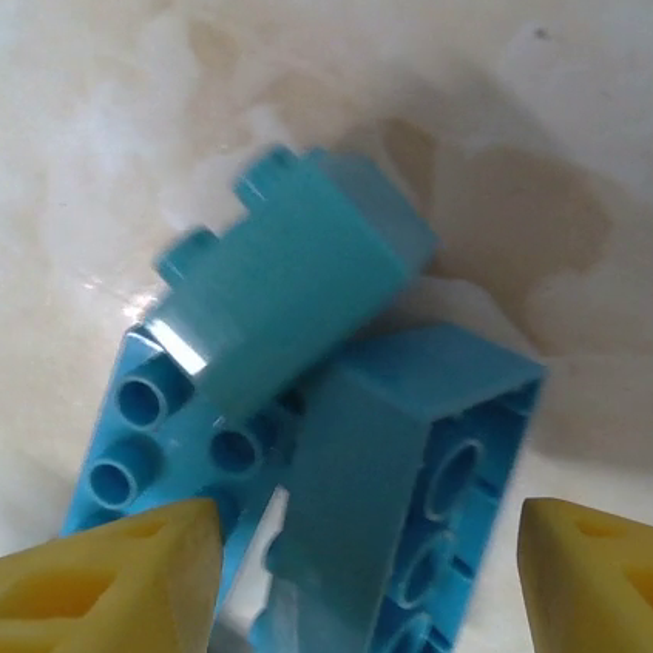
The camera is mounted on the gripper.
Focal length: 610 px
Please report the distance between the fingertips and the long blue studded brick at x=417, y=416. approx. 3.1 cm
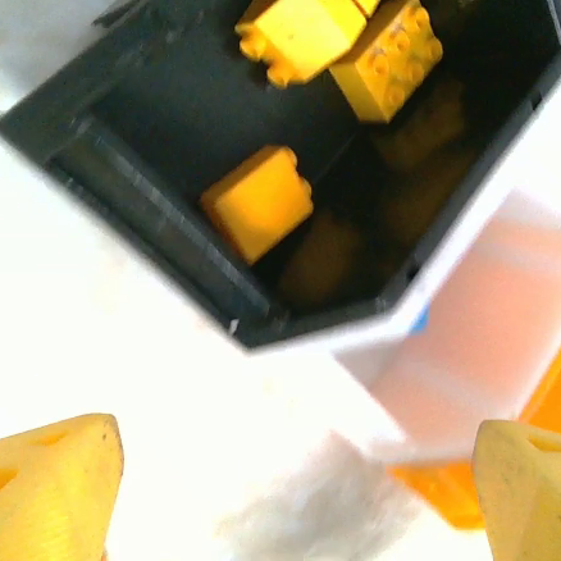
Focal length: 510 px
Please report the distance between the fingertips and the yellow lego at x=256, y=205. approx. 12.6 cm
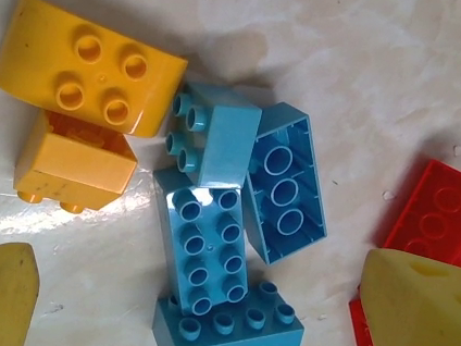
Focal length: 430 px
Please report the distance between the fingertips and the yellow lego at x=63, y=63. approx. 7.8 cm
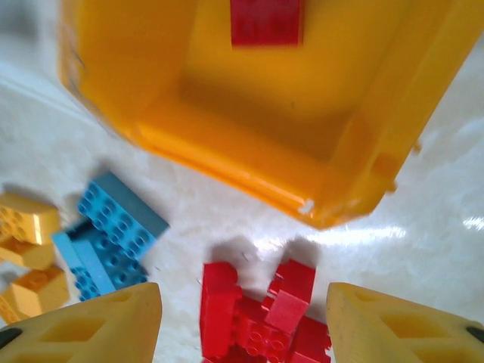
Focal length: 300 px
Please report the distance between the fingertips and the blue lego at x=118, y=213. approx. 15.0 cm
